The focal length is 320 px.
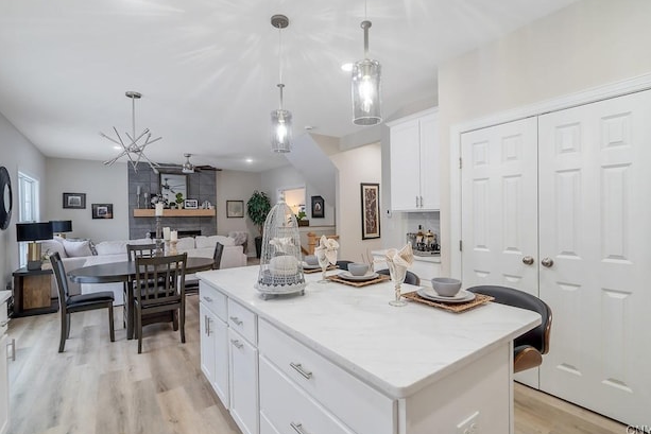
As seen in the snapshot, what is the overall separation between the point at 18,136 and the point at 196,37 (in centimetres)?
448

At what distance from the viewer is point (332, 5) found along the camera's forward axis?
2.08 m

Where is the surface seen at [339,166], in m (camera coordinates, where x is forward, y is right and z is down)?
(5.70, 0.25, -0.90)

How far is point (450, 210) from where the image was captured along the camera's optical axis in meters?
2.86

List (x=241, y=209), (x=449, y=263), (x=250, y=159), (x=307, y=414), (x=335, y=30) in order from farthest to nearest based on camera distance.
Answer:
(x=241, y=209)
(x=250, y=159)
(x=449, y=263)
(x=335, y=30)
(x=307, y=414)

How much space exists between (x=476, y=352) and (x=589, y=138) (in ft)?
5.94

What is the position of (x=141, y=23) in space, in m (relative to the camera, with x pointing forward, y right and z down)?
(2.25, -1.27, -1.34)

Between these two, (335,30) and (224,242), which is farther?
(224,242)

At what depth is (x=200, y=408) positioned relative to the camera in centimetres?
218

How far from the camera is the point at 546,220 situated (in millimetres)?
2230

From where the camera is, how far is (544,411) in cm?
206

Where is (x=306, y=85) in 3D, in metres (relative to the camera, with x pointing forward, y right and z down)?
(3.40, -0.20, -1.39)

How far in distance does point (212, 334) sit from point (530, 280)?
2272mm

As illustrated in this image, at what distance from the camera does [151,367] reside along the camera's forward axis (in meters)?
2.77

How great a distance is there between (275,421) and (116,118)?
453cm

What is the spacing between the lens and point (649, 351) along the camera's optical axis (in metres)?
1.81

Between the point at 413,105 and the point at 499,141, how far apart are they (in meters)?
1.66

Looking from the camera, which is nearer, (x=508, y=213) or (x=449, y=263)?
(x=508, y=213)

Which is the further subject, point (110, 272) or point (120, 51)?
point (110, 272)

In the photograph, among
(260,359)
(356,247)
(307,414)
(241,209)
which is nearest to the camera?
(307,414)

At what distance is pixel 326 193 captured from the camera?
22.9 feet

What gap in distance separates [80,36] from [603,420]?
4.36 m

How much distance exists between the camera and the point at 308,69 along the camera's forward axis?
3.01m
